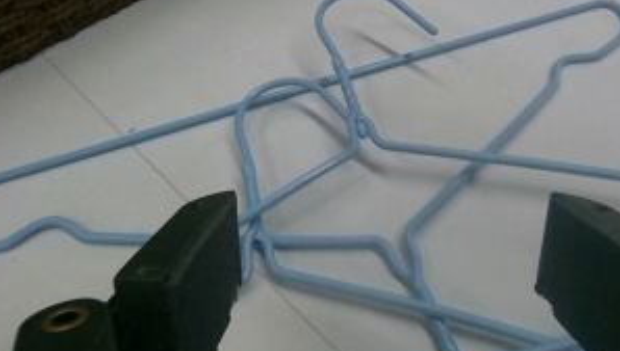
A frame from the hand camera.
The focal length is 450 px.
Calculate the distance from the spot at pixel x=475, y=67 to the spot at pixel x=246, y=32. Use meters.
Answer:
~0.135m
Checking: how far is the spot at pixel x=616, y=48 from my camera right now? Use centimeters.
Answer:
~25.0cm
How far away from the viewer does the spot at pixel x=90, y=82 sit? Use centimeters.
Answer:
~26.1cm
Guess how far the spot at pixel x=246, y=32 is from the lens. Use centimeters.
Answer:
~27.8cm
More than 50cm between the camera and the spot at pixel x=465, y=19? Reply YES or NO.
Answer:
NO
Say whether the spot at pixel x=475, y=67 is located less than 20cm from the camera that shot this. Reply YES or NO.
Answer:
NO
